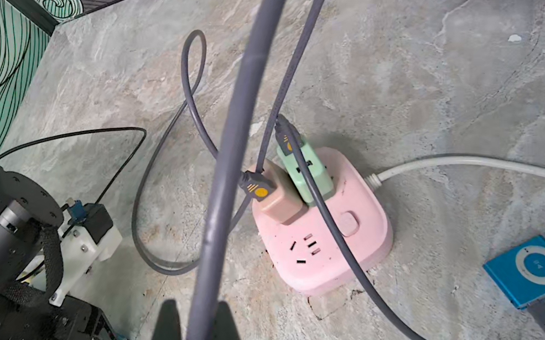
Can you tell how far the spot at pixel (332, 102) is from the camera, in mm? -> Maybe 408mm.
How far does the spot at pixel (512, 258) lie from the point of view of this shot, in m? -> I'd estimate 0.301m.
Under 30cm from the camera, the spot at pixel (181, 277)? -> no
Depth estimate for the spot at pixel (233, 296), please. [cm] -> 36.6cm or so.
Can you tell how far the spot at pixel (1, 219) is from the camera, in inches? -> 8.8in.
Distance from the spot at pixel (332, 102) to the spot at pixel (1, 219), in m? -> Close to 0.319m.
